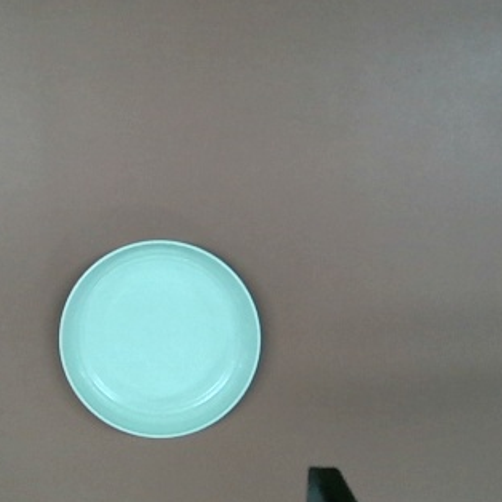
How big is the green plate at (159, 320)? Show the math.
Actual size ~ 19.8 cm
Edges: (59, 338), (259, 338)
Size in pixels = 259 - 59 = 200 px
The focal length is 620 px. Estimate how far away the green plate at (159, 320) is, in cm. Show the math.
Distance = focal length * actual size / size in pixels = 620 * 19.8 / 200 = 61.4 cm
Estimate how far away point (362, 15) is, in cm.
60.3
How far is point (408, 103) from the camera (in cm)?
61.1
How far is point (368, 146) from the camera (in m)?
0.615
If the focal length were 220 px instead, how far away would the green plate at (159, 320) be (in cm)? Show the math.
Distance = focal length * actual size / size in pixels = 220 * 19.8 / 200 = 21.8 cm
